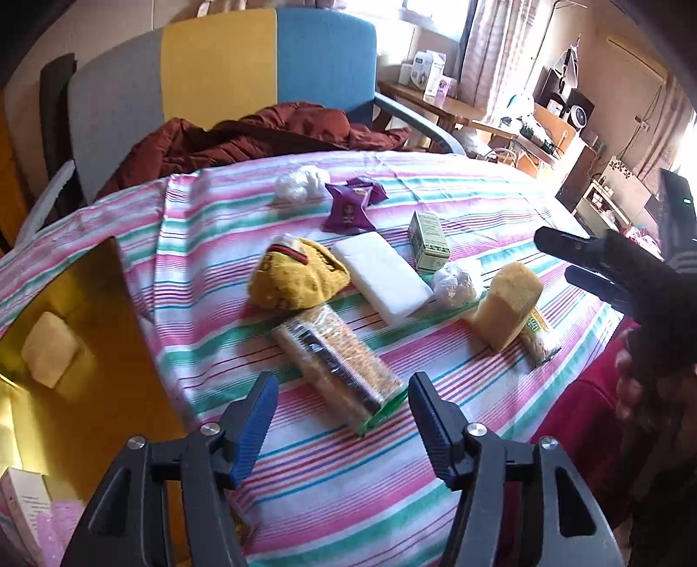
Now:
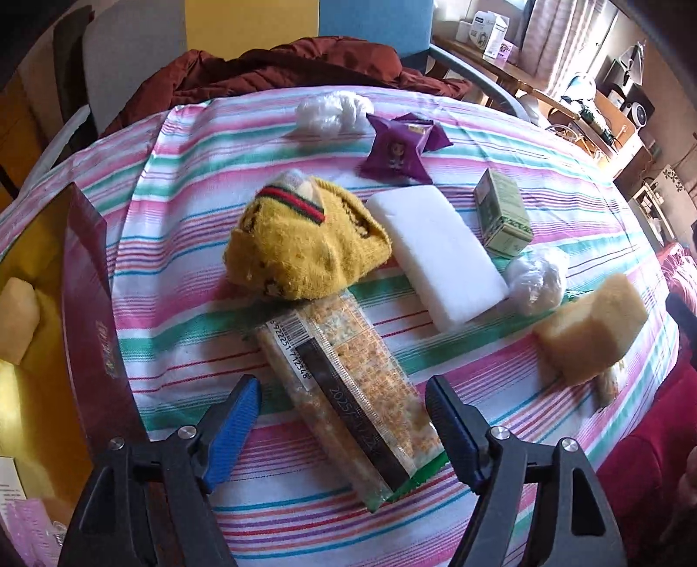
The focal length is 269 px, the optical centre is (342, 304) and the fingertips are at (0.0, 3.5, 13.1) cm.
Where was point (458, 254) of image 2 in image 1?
[395, 275]
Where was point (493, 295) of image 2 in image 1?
[421, 298]
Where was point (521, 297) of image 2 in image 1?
[443, 295]
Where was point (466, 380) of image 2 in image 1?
[412, 352]
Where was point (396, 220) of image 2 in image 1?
[351, 259]
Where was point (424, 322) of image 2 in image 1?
[377, 320]
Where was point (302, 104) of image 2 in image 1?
[278, 179]
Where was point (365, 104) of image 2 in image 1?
[323, 174]
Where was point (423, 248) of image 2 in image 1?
[371, 274]
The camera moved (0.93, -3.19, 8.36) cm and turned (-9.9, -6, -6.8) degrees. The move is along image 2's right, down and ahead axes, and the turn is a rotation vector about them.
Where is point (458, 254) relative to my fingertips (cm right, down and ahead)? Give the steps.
Match in image 1: (395, 275)
Lens distortion: too large to triangulate
Estimated depth ~ 15.0 cm
Right of the camera ~ 7.0 cm
Down from the camera ~ -3.1 cm
Offset = (right, down, depth) - fingertips = (7.0, -3.1, 15.0) - (0.0, 3.5, 13.1) = (7.0, -6.6, 1.9) cm
Between the fingers? no
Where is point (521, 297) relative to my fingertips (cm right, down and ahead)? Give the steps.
Match in image 1: (443, 295)
Lens distortion: too large to triangulate
Estimated depth ~ 14.3 cm
Right of the camera ~ 11.4 cm
Down from the camera ~ -0.5 cm
Offset = (right, down, depth) - fingertips = (11.4, -0.5, 14.3) - (0.0, 3.5, 13.1) = (11.4, -4.0, 1.2) cm
Between the fingers? no
